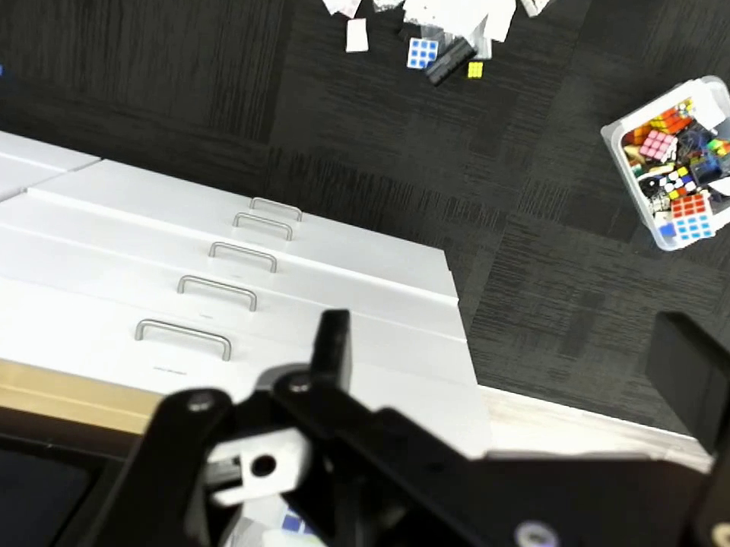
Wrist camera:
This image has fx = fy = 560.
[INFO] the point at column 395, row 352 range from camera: 813 mm
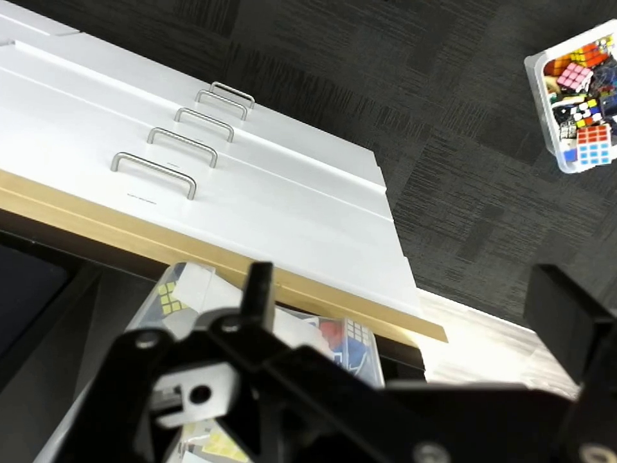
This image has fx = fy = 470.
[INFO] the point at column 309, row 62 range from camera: 1305 mm
